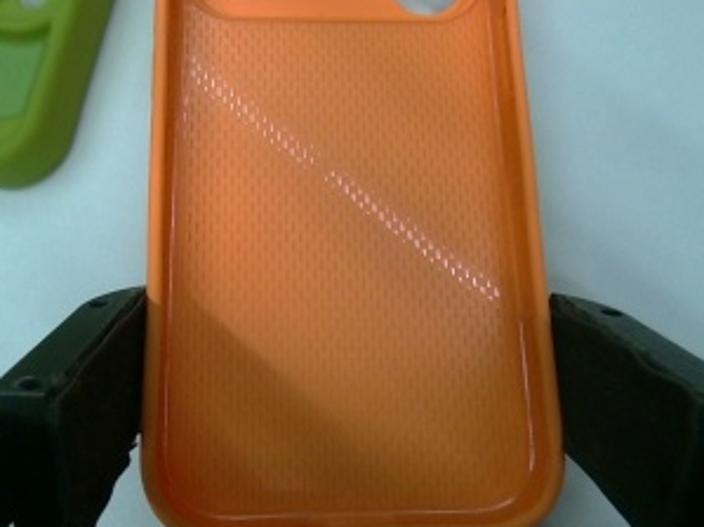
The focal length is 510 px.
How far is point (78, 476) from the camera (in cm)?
6.2
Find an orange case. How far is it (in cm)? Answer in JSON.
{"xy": [352, 401], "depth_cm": 8.5}
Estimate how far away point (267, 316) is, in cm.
8.9
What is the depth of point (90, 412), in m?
0.065
